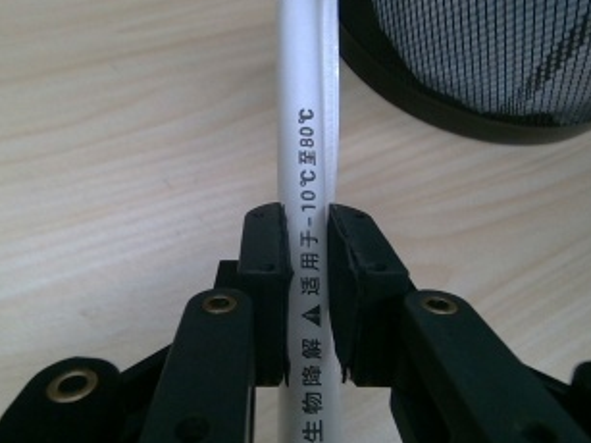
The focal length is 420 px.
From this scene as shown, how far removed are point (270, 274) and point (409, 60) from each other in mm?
167

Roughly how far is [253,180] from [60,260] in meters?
0.086

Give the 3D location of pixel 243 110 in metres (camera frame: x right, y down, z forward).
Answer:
(-0.026, -0.054, 0.205)

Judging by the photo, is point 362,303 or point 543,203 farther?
point 543,203

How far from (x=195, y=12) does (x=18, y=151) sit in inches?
4.83

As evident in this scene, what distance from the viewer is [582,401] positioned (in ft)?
0.198

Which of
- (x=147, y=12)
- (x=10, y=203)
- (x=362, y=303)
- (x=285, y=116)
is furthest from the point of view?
(x=147, y=12)

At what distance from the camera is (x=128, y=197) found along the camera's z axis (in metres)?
0.175

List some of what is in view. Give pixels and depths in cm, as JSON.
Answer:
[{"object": "white plastic tube", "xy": [305, 133], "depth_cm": 10.5}]

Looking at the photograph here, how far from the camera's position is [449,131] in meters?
0.216

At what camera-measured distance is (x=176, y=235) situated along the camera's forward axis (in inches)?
6.70

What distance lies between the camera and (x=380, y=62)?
21.2 centimetres

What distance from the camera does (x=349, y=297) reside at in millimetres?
82

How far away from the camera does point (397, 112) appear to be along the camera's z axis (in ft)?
0.713

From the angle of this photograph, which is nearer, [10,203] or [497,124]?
[10,203]

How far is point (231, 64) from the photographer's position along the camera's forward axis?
0.218 meters

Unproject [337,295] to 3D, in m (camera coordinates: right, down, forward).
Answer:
(0.009, 0.016, 0.090)

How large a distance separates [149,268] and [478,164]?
0.161 m
